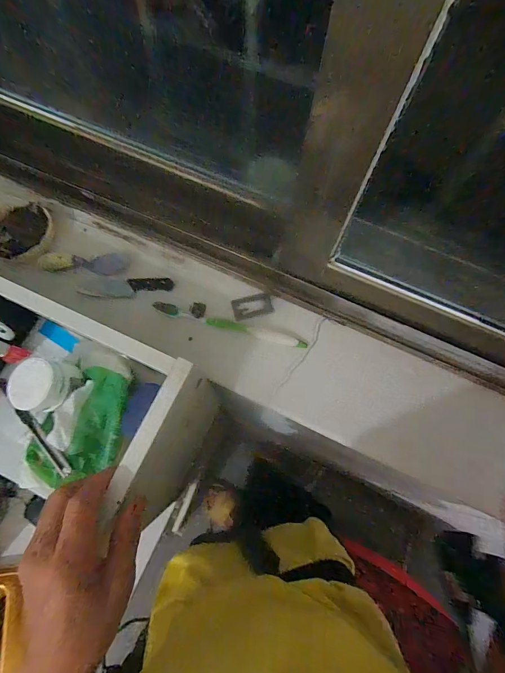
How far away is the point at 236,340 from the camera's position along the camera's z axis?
0.381 m

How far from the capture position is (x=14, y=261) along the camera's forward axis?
0.380 m

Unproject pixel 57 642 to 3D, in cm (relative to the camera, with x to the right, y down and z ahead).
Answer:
(-12.5, 19.6, 20.6)

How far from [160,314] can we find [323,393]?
8.38 inches

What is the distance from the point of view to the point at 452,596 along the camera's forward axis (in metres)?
0.278

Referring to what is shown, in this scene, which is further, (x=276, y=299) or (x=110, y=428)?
(x=276, y=299)

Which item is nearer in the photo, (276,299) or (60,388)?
(60,388)

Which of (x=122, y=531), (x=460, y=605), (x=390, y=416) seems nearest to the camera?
(x=122, y=531)

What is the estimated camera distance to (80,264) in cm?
38.8

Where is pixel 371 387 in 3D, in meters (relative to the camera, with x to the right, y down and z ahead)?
(0.140, 0.060, 0.380)

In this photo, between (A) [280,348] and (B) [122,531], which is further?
(A) [280,348]

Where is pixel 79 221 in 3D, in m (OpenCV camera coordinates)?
(-0.223, -0.149, 0.415)

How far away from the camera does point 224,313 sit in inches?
15.31

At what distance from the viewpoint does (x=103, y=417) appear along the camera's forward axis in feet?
1.070

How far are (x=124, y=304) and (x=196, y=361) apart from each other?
11.0 centimetres

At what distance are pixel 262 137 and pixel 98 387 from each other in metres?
0.487

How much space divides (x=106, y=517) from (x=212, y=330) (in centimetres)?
21.0

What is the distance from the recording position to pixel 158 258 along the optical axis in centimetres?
40.5

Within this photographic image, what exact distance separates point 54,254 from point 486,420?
52.2 centimetres

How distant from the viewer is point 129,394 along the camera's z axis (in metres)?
0.328

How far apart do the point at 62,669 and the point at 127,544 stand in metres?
0.072

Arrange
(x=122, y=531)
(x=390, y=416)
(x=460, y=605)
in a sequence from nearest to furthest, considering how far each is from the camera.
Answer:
1. (x=122, y=531)
2. (x=460, y=605)
3. (x=390, y=416)

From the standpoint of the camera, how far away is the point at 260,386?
368 millimetres
